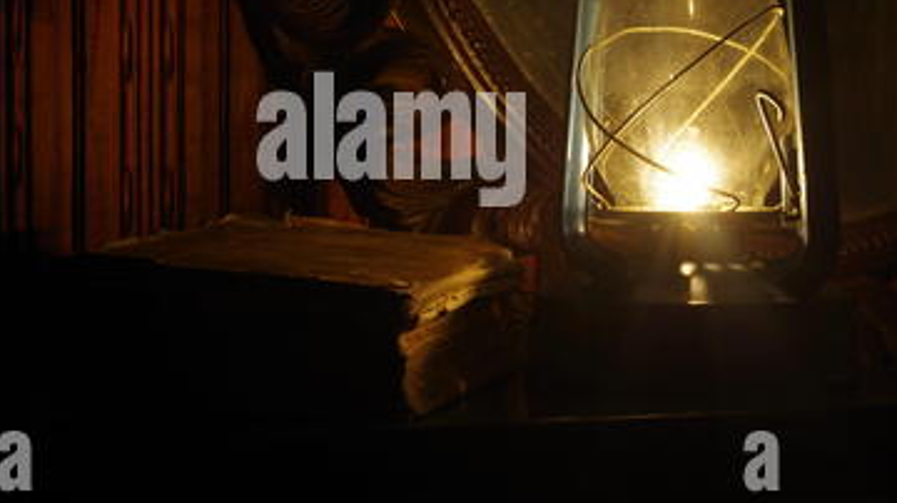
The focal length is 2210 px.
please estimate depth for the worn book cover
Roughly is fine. 94 cm
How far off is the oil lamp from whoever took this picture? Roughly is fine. 106 cm
